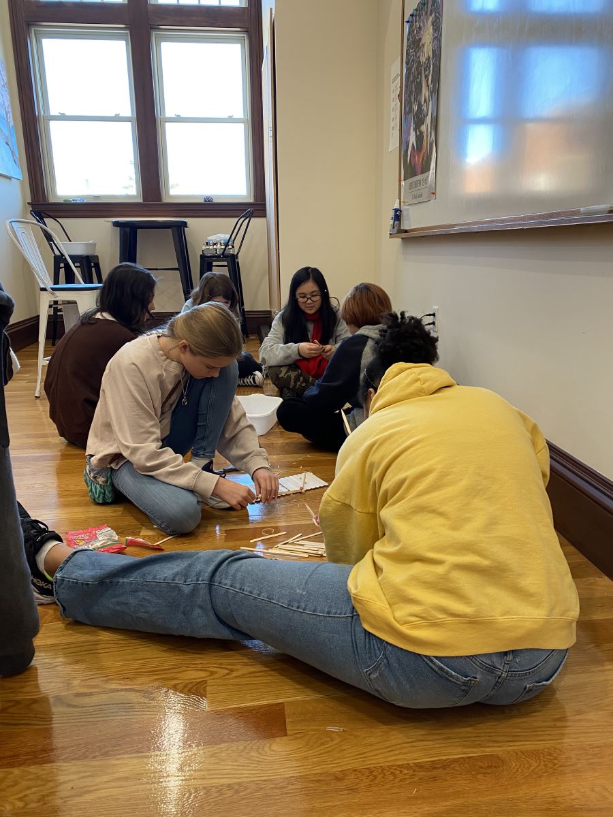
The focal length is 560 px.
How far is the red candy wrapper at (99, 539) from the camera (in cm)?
150.3
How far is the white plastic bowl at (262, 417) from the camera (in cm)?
250.6
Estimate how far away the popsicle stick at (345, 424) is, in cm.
204.7
